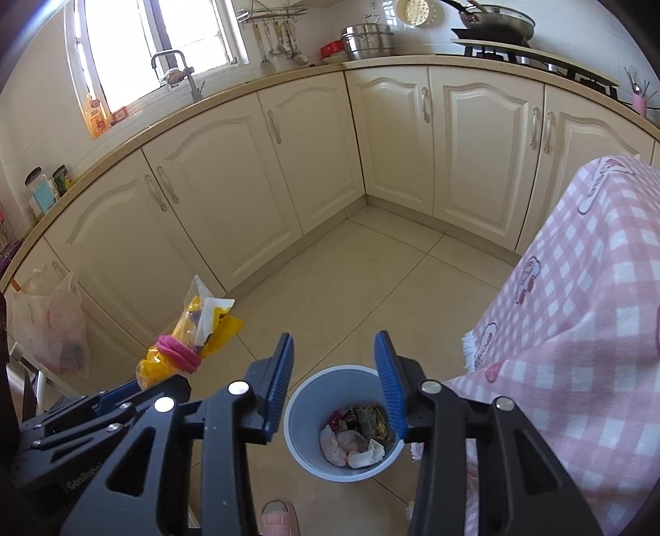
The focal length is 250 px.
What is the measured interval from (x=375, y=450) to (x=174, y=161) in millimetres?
1002

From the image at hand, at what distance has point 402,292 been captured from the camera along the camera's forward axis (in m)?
0.94

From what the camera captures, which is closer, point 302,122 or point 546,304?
point 546,304

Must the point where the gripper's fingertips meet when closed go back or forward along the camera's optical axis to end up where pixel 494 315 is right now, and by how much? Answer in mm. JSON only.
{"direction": "forward", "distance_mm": 190}

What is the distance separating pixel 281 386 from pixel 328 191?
114.7 cm

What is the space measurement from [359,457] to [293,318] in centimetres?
57.2

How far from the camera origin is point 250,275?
105.9 centimetres

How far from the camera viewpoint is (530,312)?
0.19 metres

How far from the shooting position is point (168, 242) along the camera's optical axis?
73.7 cm

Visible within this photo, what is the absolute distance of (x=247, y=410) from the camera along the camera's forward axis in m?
0.07

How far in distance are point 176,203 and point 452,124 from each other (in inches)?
39.04

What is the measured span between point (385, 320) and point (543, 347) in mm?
791

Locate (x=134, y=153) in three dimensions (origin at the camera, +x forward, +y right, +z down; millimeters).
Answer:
(514, -590, -365)

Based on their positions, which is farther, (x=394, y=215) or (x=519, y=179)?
(x=394, y=215)

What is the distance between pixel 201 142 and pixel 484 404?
89.1 cm

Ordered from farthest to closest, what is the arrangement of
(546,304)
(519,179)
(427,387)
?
(519,179)
(546,304)
(427,387)

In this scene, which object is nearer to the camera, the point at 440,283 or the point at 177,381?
the point at 177,381

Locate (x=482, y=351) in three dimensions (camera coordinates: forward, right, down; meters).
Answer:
(0.321, 0.224, 0.114)

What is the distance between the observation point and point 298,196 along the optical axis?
1.04 m

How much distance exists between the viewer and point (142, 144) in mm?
520

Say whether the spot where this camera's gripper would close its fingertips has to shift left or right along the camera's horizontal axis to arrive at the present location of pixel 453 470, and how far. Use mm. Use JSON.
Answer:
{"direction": "right", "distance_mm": 27}

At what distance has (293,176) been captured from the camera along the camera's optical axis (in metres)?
0.98

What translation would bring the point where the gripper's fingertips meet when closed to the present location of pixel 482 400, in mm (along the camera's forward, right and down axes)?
(17, 109, 55)

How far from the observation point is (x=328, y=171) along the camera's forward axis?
1089 millimetres

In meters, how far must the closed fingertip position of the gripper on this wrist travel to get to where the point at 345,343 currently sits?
0.74

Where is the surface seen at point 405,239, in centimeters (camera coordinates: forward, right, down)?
(113.9, 33.9, -16.8)

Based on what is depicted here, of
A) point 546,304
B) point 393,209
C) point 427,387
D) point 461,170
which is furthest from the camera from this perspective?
point 393,209
